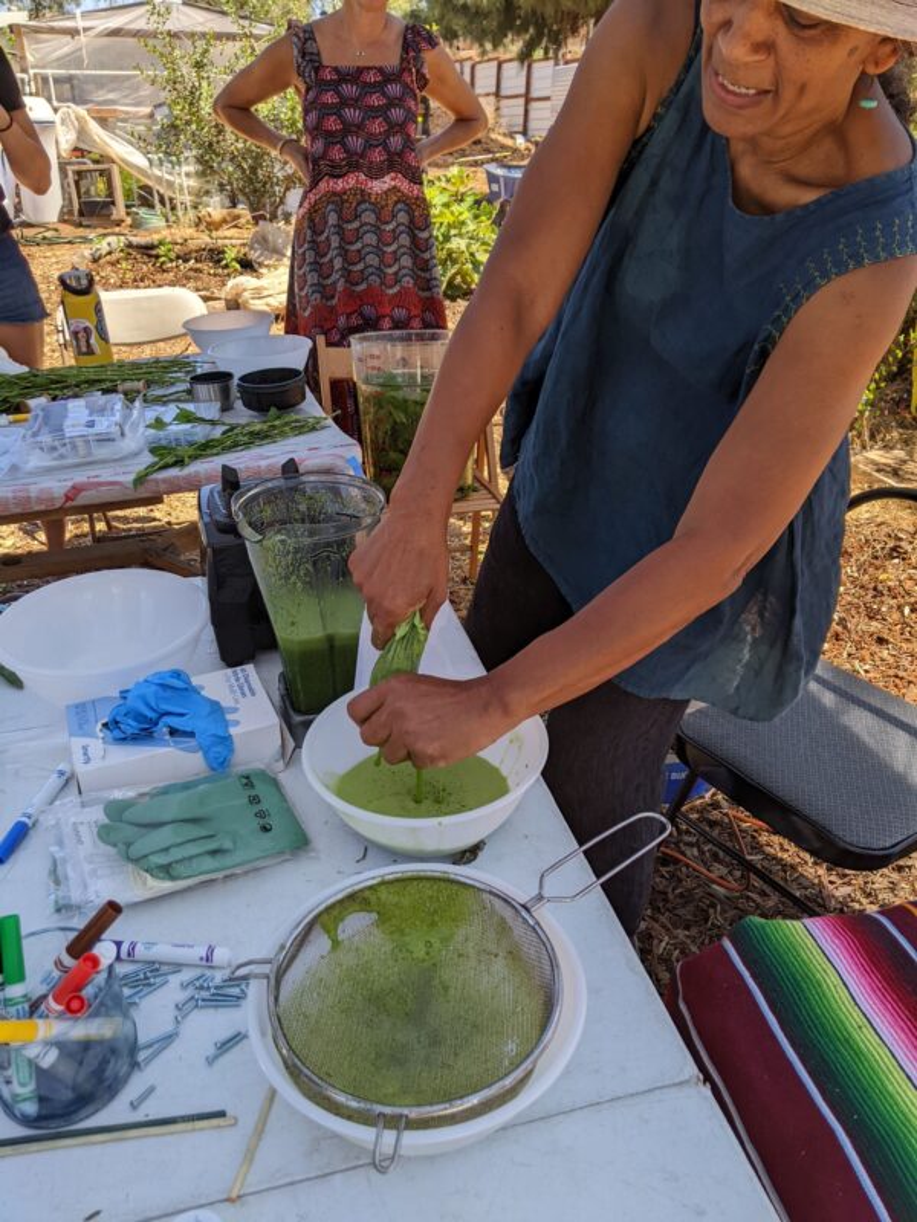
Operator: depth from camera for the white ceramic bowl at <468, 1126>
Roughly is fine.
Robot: I'd say 89 centimeters.
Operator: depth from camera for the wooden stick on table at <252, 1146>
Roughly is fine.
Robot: I'd say 95 centimeters.
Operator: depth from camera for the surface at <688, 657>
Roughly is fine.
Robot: I'd say 138 centimeters.
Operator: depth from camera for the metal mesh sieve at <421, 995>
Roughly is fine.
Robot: I'd say 99 centimeters.
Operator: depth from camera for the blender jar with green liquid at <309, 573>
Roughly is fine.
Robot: I'd say 132 centimeters.
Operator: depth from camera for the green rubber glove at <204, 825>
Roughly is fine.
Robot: I'd say 119 centimeters.
